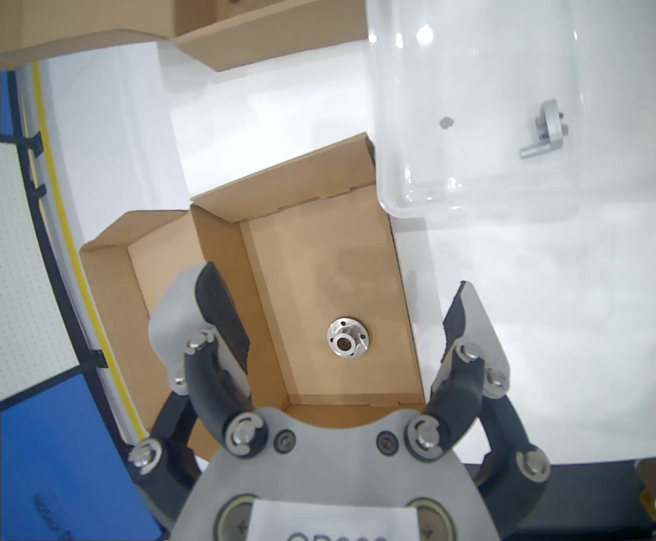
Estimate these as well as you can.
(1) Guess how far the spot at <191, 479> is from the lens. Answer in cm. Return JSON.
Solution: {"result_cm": 6.9}
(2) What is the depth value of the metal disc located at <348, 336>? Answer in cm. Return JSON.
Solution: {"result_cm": 29.1}
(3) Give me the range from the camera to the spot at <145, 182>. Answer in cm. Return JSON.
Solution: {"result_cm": 98.9}
